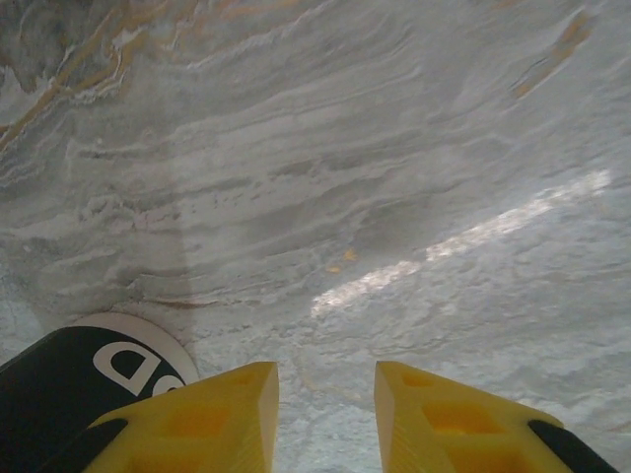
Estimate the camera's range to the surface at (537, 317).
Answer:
12.7 centimetres.
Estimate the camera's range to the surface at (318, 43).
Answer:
10.3 centimetres.
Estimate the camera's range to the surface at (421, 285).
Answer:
12.7 centimetres.
